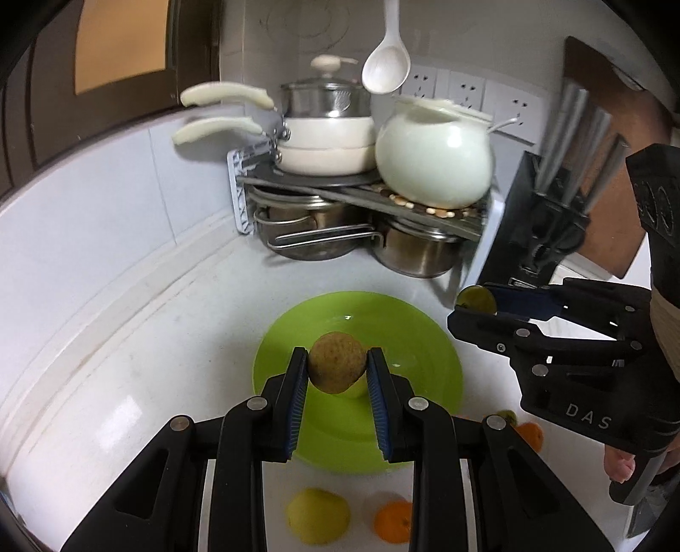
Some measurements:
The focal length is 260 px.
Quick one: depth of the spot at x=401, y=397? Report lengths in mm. About 81mm.
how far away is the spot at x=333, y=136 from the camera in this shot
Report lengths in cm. About 30.7cm.
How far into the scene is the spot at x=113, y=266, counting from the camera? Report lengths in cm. About 26.8cm.
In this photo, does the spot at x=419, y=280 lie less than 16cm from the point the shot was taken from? No.
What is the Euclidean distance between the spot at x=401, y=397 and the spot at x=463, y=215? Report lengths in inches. About 10.8in.
